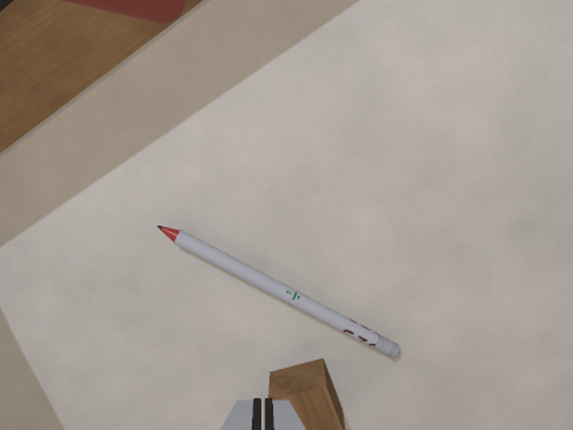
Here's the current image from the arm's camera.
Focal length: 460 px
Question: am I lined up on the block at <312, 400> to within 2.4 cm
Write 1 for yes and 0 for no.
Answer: 0

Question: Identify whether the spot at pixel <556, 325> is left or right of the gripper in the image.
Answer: right

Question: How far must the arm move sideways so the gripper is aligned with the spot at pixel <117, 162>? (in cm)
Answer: left 6.8 cm

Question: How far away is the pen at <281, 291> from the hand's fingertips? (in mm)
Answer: 95 mm

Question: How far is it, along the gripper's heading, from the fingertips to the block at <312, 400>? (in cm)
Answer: 9.5 cm

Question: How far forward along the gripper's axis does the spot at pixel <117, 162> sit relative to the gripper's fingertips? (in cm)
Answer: 8.0 cm

